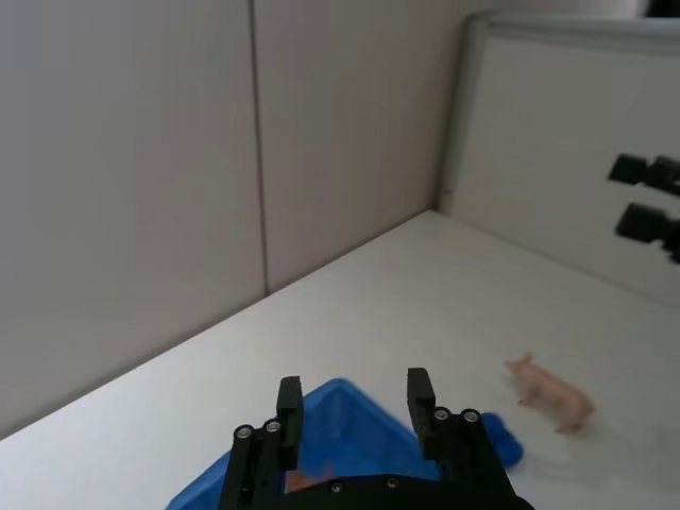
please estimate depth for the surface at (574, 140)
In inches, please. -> 25.4 inches
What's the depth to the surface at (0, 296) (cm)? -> 33.9 centimeters
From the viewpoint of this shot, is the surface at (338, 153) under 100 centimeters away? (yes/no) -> yes
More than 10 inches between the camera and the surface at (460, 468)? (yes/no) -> no
